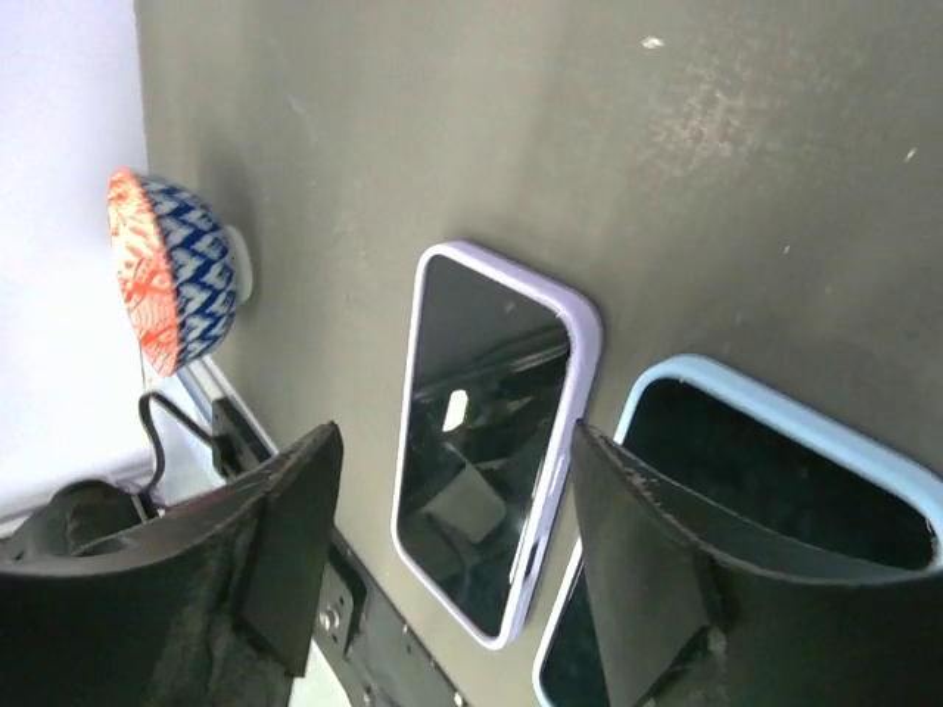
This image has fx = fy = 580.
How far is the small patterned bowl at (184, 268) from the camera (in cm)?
31.1
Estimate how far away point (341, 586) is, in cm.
33.3
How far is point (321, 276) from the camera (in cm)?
28.7
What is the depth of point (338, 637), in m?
0.354
